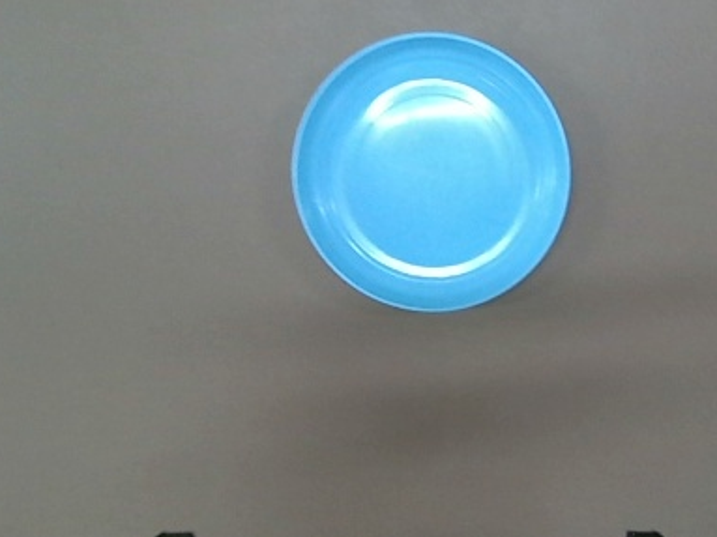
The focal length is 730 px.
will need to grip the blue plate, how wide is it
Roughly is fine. 20 centimeters
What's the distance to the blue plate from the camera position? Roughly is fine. 53 centimeters
